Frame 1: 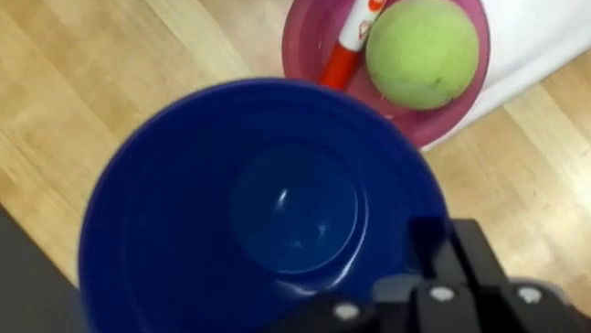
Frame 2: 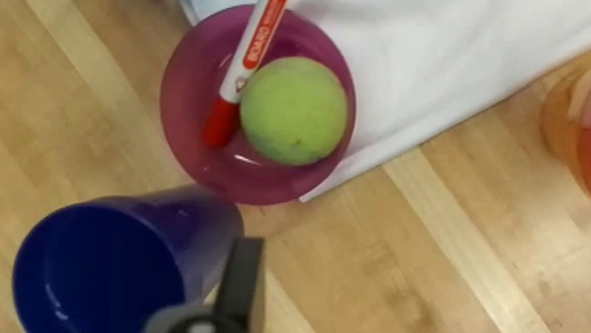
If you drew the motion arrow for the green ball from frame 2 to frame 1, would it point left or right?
Right
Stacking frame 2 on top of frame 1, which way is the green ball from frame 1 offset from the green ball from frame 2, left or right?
Right
